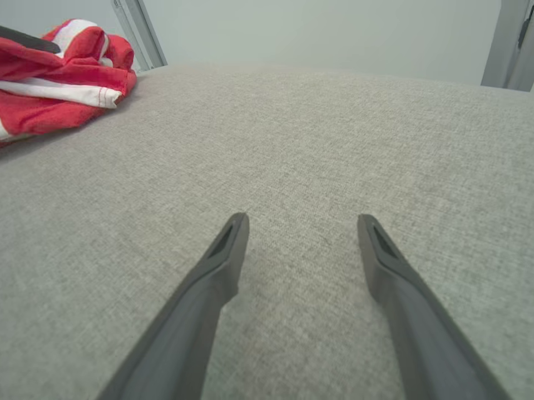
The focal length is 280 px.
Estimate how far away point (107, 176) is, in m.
0.18
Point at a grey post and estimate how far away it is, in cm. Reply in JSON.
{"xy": [520, 41], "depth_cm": 40.1}
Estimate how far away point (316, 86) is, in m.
0.24
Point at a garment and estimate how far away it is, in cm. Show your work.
Pixel: (32, 84)
Endpoints: (6, 38), (48, 132)
Apparent size = sqrt((48 - 6)**2 + (132 - 38)**2) = 103 px
Actual size ~ 8.2 cm
Distance = focal length * actual size / apparent size = 280 * 8.2 / 103 = 22.3 cm
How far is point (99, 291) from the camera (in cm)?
11.3
